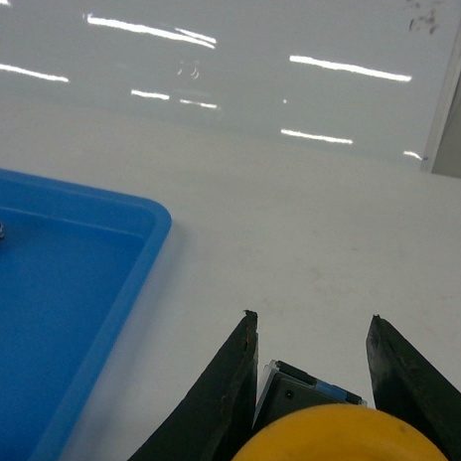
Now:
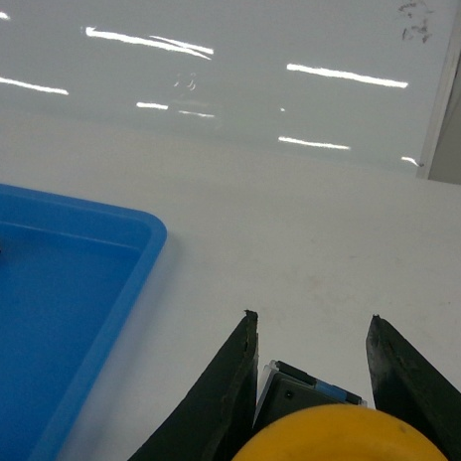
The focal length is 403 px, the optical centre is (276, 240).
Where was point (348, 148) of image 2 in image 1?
[350, 141]
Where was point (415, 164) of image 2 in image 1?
[419, 158]
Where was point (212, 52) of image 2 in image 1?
[215, 41]
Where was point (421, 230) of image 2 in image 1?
[424, 223]
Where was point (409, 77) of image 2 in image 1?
[415, 71]
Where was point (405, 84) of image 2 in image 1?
[410, 78]
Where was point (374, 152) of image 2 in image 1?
[377, 145]
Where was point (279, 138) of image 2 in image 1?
[281, 130]
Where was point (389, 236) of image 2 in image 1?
[392, 229]
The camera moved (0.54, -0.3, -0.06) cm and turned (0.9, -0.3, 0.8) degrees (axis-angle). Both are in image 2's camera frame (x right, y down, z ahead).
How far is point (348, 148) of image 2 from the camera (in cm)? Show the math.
In image 1: (350, 141)
Lens distortion: small
Without the rotation = (350, 141) rotated by (-0.9, 0.3, -0.8) degrees = (351, 147)
Parallax in x = 351 - 348 = 3 px, too small to triangulate
Depth ~ 59.8 cm
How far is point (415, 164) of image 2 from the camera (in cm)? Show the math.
In image 1: (419, 158)
Lens distortion: small
Without the rotation = (419, 158) rotated by (-0.9, 0.3, -0.8) degrees = (420, 162)
Parallax in x = 420 - 415 = 5 px, too small to triangulate
Depth ~ 60.6 cm
